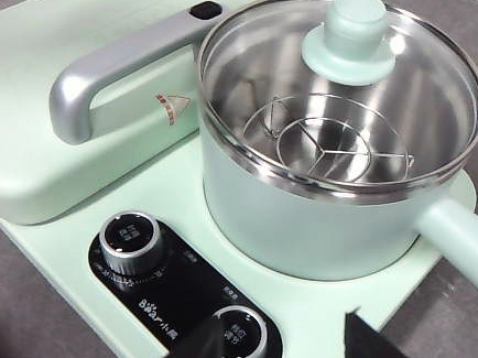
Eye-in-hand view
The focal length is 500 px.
How far ahead along the tool axis is the lid seen at (381, 125) from the TCP? Report lengths in cm. 21.4 cm
Report the horizontal and vertical correction that brings the gripper in line with the lid seen at (381, 125). Report lengths in cm. Right: 6.4 cm, then up: 0.9 cm
